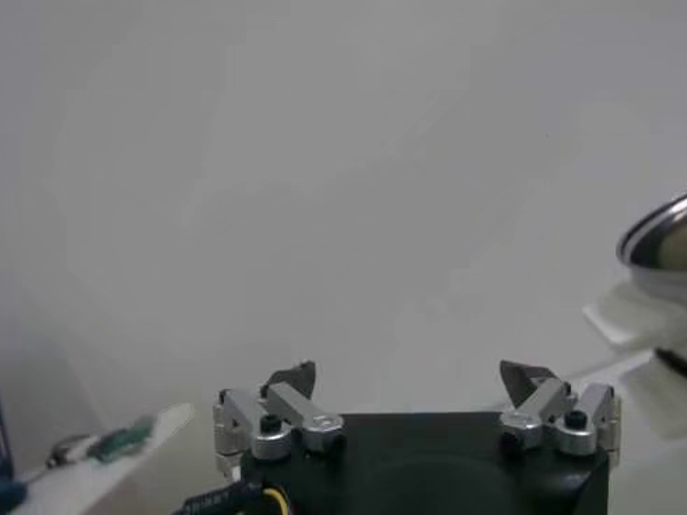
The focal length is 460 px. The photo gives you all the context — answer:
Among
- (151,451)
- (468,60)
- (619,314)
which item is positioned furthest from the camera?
(468,60)

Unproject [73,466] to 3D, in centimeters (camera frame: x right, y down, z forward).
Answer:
(-30.9, 24.0, 55.1)

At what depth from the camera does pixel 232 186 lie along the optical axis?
68.3 cm

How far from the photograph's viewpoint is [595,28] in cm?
55.8

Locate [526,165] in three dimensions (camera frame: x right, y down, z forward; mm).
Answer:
(246, -123, 597)

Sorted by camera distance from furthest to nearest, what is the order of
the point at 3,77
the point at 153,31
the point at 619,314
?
the point at 3,77 → the point at 153,31 → the point at 619,314

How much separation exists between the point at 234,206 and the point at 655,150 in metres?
0.581

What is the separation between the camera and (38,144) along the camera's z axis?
73.7 cm

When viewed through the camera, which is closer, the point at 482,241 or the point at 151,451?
the point at 151,451

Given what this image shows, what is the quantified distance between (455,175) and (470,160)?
29 millimetres

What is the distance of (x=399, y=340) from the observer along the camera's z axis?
65.9 centimetres

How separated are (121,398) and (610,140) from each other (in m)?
0.816

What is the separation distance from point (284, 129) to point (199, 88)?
0.139m

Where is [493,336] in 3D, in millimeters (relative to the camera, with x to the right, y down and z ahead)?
(212, 112, 632)

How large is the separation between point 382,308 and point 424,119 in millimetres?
268

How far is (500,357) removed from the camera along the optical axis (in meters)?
0.633

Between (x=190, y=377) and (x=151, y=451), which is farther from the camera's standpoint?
(x=190, y=377)

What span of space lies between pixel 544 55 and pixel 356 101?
0.837 ft

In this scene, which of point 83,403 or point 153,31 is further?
point 83,403

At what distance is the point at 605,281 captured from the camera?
1.947ft

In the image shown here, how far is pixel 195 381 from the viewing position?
72.7 cm

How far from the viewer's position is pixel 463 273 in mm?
630

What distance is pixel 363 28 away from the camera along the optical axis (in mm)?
621
